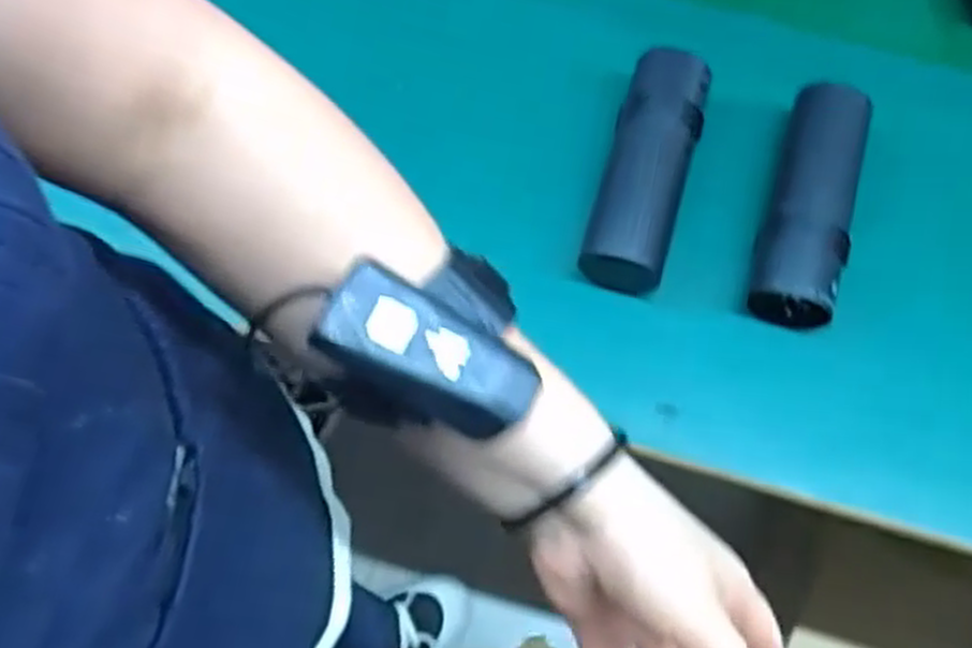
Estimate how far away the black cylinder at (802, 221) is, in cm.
57.4
